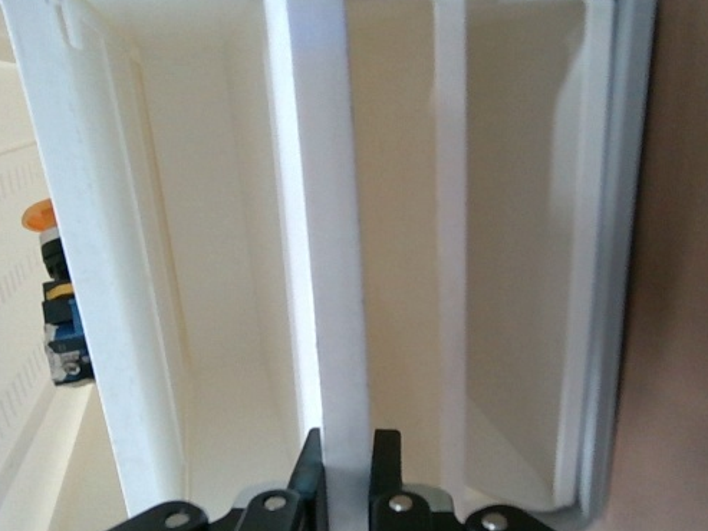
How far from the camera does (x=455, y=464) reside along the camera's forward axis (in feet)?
0.855

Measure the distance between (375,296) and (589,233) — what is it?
0.344 ft

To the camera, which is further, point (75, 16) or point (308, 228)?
point (75, 16)

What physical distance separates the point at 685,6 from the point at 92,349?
0.250m

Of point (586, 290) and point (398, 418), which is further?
point (398, 418)

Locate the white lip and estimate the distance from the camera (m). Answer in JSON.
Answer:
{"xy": [332, 279], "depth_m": 0.120}

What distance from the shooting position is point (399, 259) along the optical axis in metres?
0.254

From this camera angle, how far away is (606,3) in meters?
0.213

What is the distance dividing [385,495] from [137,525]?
0.051 m

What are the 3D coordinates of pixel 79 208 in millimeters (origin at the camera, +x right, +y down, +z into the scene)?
(-86, -18, 181)

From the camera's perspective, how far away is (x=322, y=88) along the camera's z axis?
0.111 metres

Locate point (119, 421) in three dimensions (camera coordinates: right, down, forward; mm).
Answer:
(-84, 56, 204)

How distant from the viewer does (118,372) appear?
0.198 metres

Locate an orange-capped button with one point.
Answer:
(39,215)

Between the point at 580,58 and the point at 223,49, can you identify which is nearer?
the point at 580,58

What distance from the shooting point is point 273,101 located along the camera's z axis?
0.134 meters

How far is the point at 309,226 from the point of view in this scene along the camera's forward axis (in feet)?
0.382

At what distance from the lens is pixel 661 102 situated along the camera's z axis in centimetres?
22.1

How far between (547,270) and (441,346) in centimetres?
7.6
